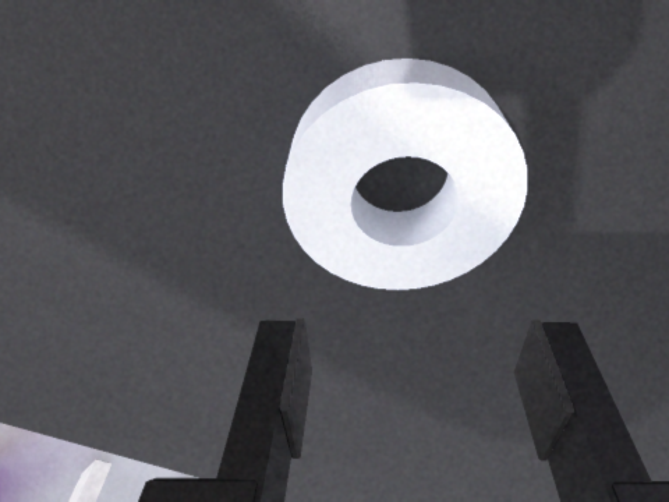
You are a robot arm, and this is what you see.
Find the depth of point (99, 247). Roughly is fine. That's 169 millimeters.
checking depth order, point (542, 275) or point (140, 343) nearer the camera? Pretty sure it's point (542, 275).
Camera distance of point (304, 465)? Roughly is fine. That's 286 millimeters.
Camera distance of point (534, 89)? Roughly is fine. The depth is 121 millimeters.
Where along the depth axis is point (0, 363), counting from the camera? Roughly is fine. Maybe 220 millimeters.
Let me know the depth of point (297, 265). Roughly is fine. It's 171 millimeters away.
Judging from the image, how far is point (140, 343) from point (534, 89)? Roughly is fine. It's about 191 millimeters.
